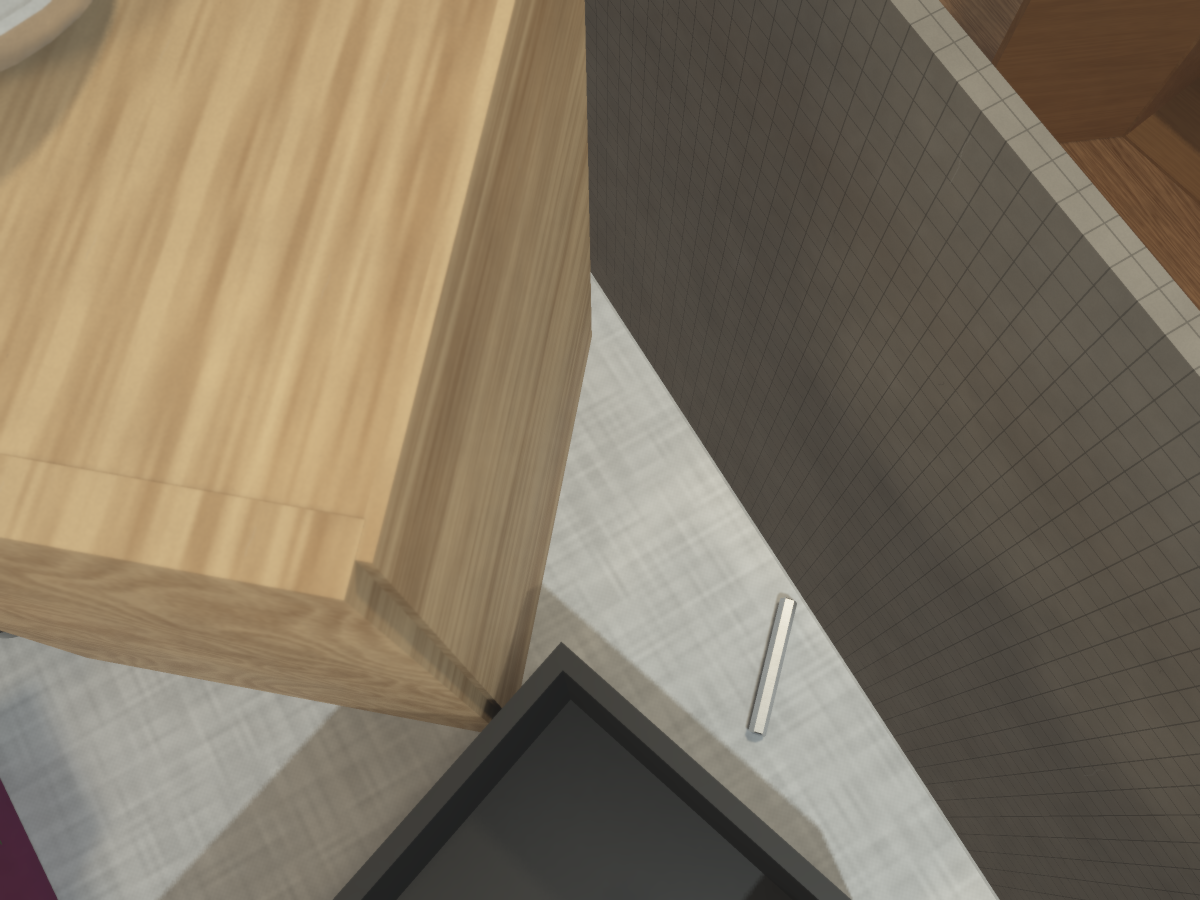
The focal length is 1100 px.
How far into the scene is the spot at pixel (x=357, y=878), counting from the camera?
43.0 centimetres.
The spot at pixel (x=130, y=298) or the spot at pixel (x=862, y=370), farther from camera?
The spot at pixel (x=862, y=370).
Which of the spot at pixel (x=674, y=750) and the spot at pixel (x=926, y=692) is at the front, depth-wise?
The spot at pixel (x=674, y=750).
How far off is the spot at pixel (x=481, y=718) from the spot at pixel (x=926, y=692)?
63.9 centimetres.
